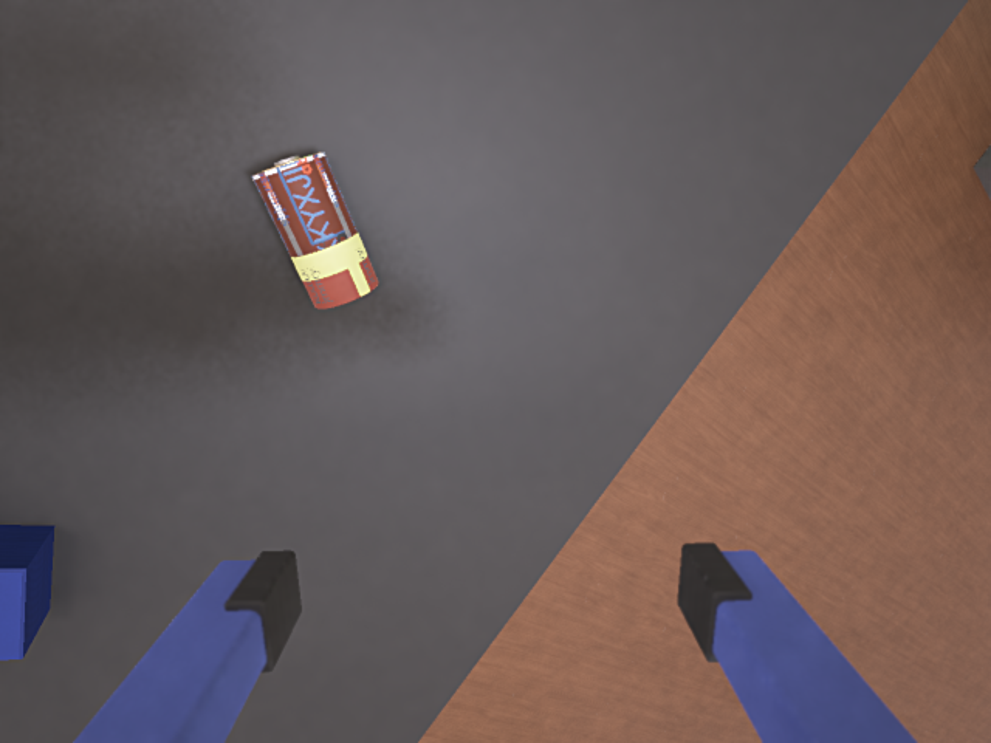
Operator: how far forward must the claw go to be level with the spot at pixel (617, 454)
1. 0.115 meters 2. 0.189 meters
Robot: 2. 0.189 meters
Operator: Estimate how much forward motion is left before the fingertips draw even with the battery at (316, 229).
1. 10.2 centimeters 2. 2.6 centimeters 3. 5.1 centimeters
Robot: 1. 10.2 centimeters
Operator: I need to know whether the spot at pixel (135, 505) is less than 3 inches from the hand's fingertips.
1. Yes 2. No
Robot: 2. No
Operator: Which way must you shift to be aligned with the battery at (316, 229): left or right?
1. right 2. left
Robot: 2. left
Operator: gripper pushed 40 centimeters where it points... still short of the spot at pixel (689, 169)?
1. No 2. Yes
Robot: 1. No
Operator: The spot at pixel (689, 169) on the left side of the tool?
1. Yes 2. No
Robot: 2. No
